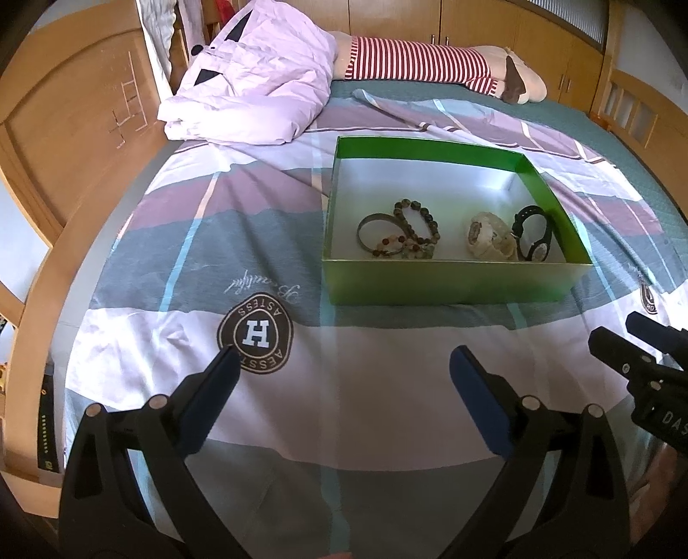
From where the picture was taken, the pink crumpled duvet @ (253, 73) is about 41 centimeters away.
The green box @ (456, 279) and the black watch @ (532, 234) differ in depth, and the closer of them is the green box.
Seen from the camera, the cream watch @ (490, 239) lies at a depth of 25 centimeters.
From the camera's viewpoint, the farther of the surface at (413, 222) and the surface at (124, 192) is the surface at (124, 192).
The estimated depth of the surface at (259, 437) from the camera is 18 centimeters.
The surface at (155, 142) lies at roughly 45 centimeters from the camera.
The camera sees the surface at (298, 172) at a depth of 39 centimeters.
